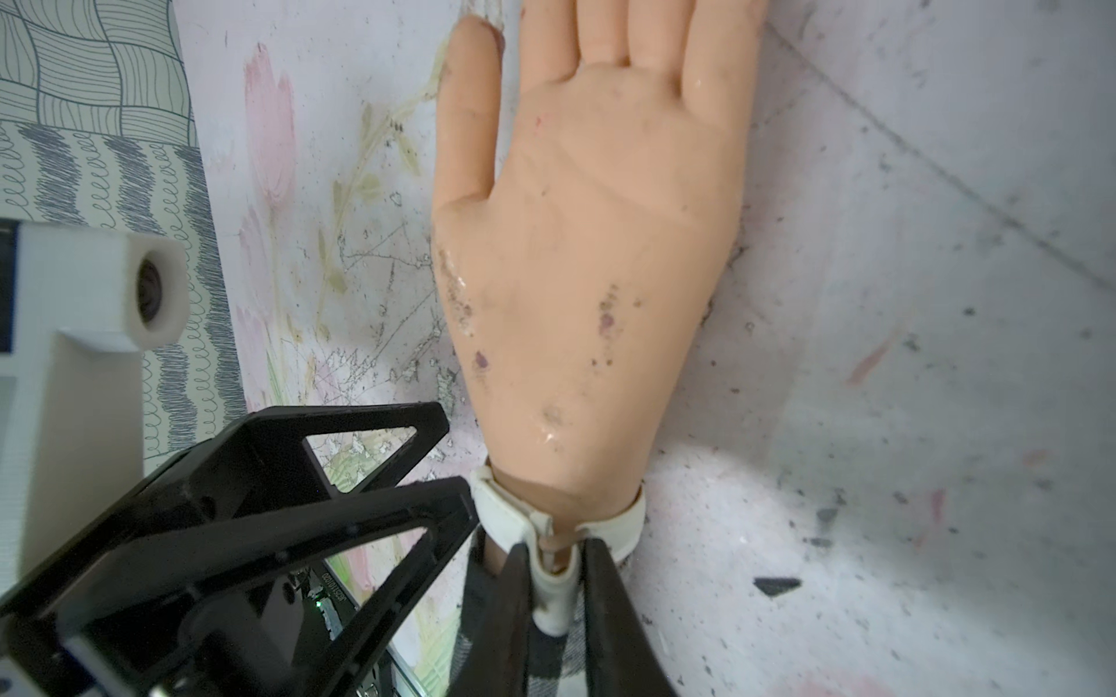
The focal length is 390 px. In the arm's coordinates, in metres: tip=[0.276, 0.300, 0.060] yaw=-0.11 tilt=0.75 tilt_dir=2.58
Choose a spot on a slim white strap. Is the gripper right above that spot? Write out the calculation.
Slim white strap: at (513, 521)
Where the gripper would land: (647, 484)
Error right in the picture ≈ -0.009 m
Error up in the picture ≈ 0.009 m (measured in the arm's xy plane; from this camera angle, the point appears below the landing spot)
Picture right, in the arm's axes = (cos(yaw), sin(yaw)) = (cos(-0.11), sin(-0.11)) = (0.994, -0.110)
Picture up, in the arm's axes = (-sin(yaw), cos(yaw)) = (0.110, 0.994)
Move = error right × picture right + error up × picture up = -0.009 × (0.994, -0.110) + 0.009 × (0.110, 0.994) = (-0.008, 0.010) m
Target = tip + move = (0.276, 0.300) + (-0.008, 0.010) = (0.268, 0.310) m
Length of the move = √((-0.008)² + 0.010²) = 0.013 m
Lined up (within 0.02 m)? 0.013 < 0.02, so yes
